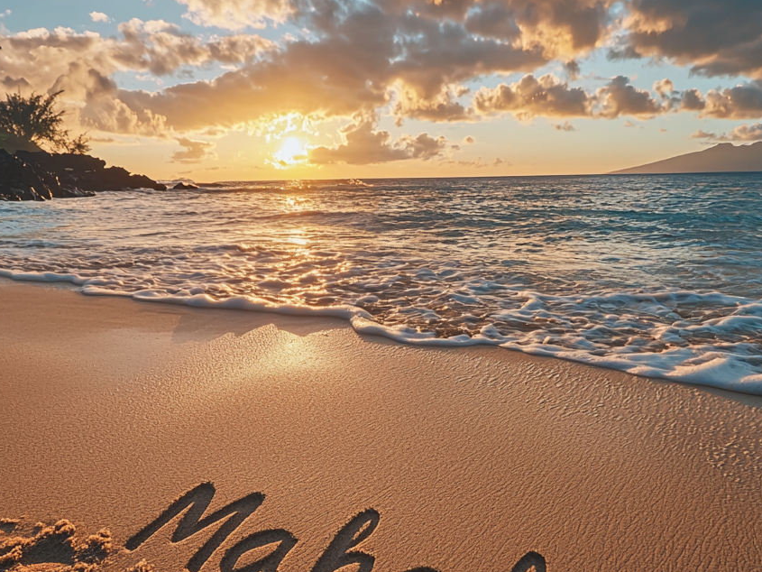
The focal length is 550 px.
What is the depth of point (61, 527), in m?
0.831
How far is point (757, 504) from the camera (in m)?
0.916
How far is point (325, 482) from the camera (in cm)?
95.1
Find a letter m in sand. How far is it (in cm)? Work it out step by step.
Position in the image: (200, 521)
Edges: (126, 544), (262, 502)
Size in the image = sqrt((262 - 126)^2 + (544 - 502)^2) = 142 px
Actual size: about 22.3 cm
Depth = focal length * actual size / size in the image = 550 * 22.3 / 142 = 86.4 cm
